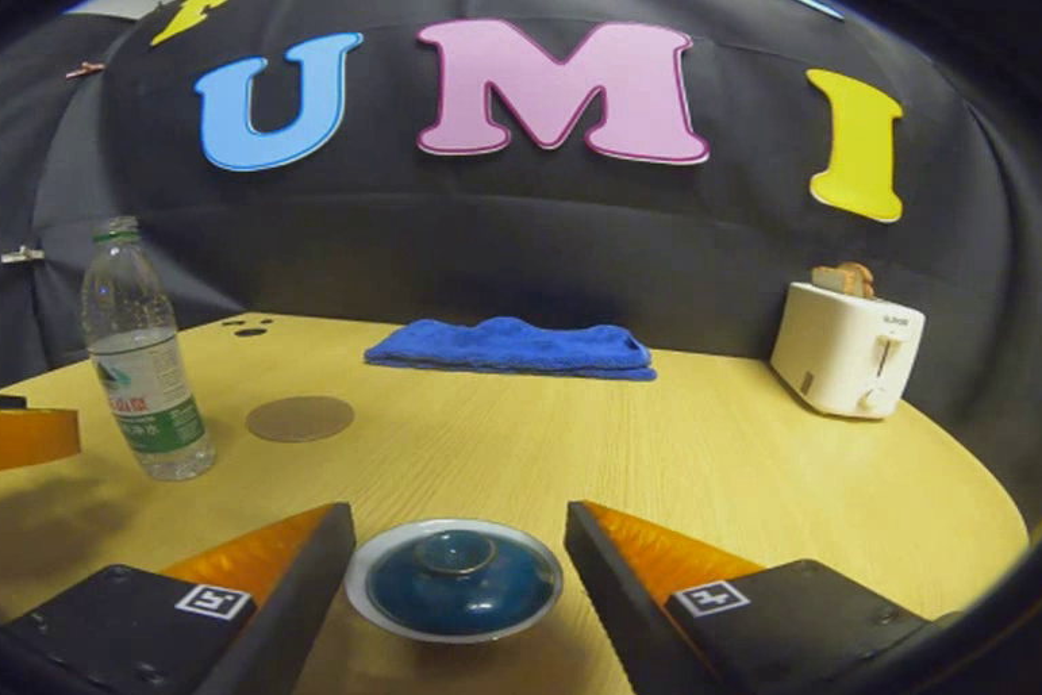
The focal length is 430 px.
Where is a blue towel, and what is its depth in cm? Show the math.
Location: (510, 348)
Opposite edges: (384, 338), (651, 353)
Size in the image = sqrt((651 - 384)**2 + (353 - 338)**2) = 267 px
True size ~ 36.0 cm
Distance from the camera = focal length * true size / size in the image = 430 * 36.0 / 267 = 58.0 cm
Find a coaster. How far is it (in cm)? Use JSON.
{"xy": [302, 418], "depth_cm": 39.3}
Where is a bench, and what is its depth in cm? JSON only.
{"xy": [699, 469], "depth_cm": 30.3}
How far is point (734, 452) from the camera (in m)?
0.323
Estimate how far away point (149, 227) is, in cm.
79.5
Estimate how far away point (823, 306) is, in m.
0.377
